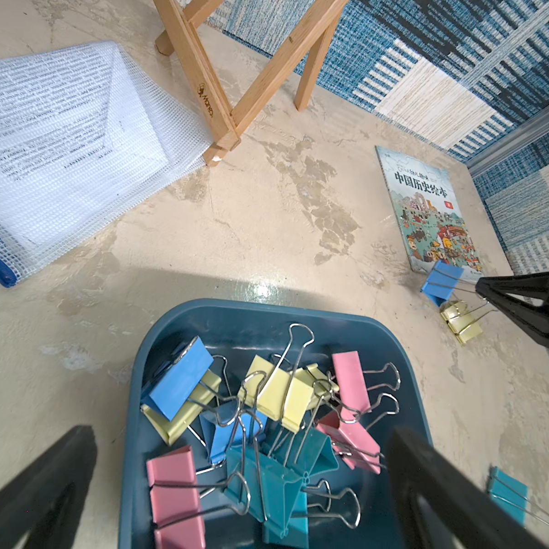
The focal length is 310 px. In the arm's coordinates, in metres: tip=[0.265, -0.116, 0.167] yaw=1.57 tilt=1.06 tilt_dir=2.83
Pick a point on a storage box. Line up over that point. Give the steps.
Storage box: at (247, 313)
Going straight down, the gripper lands at: (141, 446)
Error right in the picture: about 0.049 m
Error up in the picture: about 0.078 m
Picture right, in the arm's axes = (cos(yaw), sin(yaw)) = (cos(1.57), sin(1.57)) = (0.001, 1.000)
Picture up, in the arm's axes = (-sin(yaw), cos(yaw)) = (-1.000, 0.001)
Move = error right * picture right + error up * picture up = 0.049 * (0.001, 1.000) + 0.078 * (-1.000, 0.001) = (-0.078, 0.049) m
Target = tip + move = (0.265, -0.116) + (-0.078, 0.049) = (0.187, -0.067) m
Distance to move = sqrt((-0.078)^2 + 0.049^2) = 0.092 m
Lined up already (within 0.02 m)? 0.092 >= 0.02, so no
